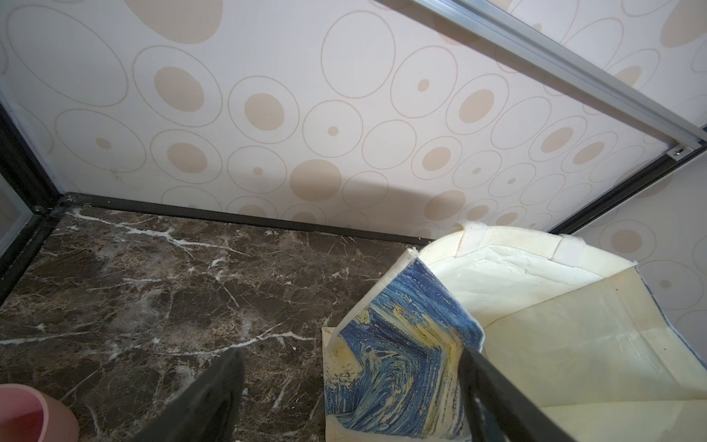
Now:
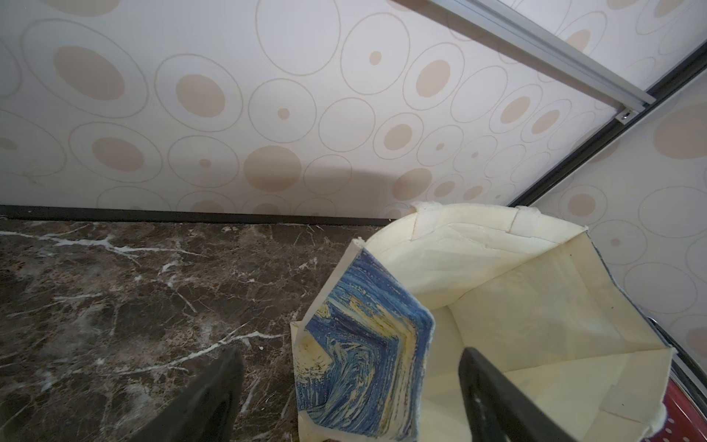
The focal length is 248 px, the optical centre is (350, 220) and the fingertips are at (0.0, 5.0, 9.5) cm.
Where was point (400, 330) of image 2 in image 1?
[444, 340]
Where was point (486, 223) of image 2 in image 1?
[528, 248]
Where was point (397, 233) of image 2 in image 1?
[443, 248]
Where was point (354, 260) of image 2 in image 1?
[406, 268]
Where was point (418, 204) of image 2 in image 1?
[465, 223]
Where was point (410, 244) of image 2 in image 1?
[452, 261]
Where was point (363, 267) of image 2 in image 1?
[414, 275]
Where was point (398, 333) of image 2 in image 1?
[442, 343]
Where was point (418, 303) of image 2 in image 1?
[468, 315]
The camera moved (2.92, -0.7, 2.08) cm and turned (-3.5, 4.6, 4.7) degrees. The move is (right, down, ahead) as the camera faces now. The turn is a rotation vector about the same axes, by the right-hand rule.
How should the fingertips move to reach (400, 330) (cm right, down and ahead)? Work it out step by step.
Same point in image 1: (444, 340)
Lens distortion: small
With the camera's turn undone = (444, 340) rotated by (3.5, -4.6, -4.7) degrees = (428, 312)
Parallax in x = 428 - 400 = 28 px
Pixels from centre = 428 - 350 = 78 px
Depth = (focal length * move right - pixels from centre * move ahead) / parallax = (248 * 2.92 - 78 * 2.08) / 28 = (724.16 - 162.24) / 28 = 561.92 / 28 = 20.1 cm
Right of the camera ~ 4.1 cm
Down from the camera ~ 8.4 cm
From the fingertips = (right, down, depth) - fingertips = (4.1, 8.4, 20.1) - (0.0, 5.0, 9.5) = (4.1, 3.4, 10.6) cm
Would the fingertips close on that exact spot? no
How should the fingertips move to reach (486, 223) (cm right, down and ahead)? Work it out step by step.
Same point in image 1: (528, 248)
Lens distortion: small
With the camera's turn undone = (528, 248) rotated by (3.5, -4.6, -4.7) degrees = (500, 219)
Parallax in x = 500 - 486 = 14 px
Pixels from centre = 500 - 350 = 150 px
Depth = (focal length * move right - pixels from centre * move ahead) / parallax = (248 * 2.92 - 150 * 2.08) / 14 = (724.16 - 312) / 14 = 412.16 / 14 = 29.4 cm
Right of the camera = (x - centre x) * depth / focal length = (486 - 350) * 29.4 / 248 = 16.1 cm
Down from the camera = (y - centre y) * depth / focal length = (223 - 220) * 29.4 / 248 = 0.4 cm
From the fingertips = (right, down, depth) - fingertips = (16.1, 0.4, 29.4) - (0.0, 5.0, 9.5) = (16.1, -4.6, 19.9) cm
Would the fingertips close on that exact spot? no
